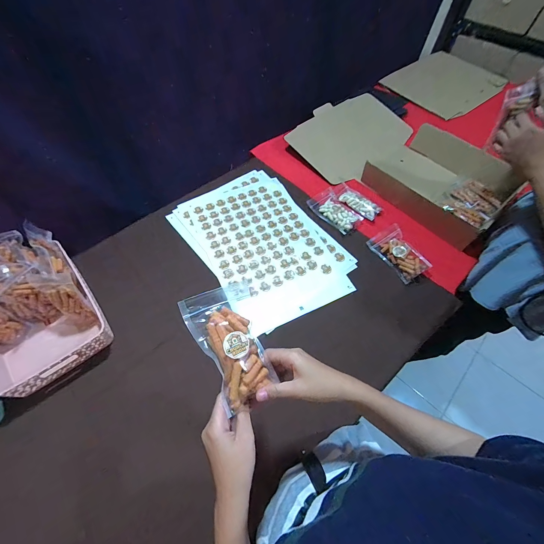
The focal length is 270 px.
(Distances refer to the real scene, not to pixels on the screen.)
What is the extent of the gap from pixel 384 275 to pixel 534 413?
4.705ft

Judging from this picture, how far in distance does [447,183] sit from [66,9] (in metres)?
1.105

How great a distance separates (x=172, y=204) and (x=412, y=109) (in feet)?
3.458

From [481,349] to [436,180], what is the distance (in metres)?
1.029

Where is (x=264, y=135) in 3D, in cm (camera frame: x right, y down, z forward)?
(-2.6, -49.4, 98.5)

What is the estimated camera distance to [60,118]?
0.671 m

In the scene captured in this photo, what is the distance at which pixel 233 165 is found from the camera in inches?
37.92

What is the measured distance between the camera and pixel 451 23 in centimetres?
127.9

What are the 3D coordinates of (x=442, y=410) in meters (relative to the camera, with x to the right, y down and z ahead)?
(0.836, 0.678, 1.337)

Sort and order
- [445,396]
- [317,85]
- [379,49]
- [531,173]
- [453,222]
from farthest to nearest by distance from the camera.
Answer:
[445,396] → [379,49] → [317,85] → [453,222] → [531,173]

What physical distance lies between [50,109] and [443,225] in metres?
1.073

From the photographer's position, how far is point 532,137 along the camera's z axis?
0.545 metres

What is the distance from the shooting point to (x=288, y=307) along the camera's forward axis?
0.699 meters

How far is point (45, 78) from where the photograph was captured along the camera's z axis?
0.622 metres

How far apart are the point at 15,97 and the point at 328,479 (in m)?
0.952

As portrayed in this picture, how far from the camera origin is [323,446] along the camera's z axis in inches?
18.74

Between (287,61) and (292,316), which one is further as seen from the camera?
(287,61)

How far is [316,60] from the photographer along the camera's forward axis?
3.266 feet

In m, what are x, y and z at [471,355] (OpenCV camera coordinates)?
(1.052, 0.442, 1.436)

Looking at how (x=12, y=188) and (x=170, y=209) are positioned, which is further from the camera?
(x=170, y=209)

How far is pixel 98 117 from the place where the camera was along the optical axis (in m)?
0.718

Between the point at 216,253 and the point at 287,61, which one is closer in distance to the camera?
the point at 216,253

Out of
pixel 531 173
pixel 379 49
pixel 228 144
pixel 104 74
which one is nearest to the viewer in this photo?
pixel 531 173
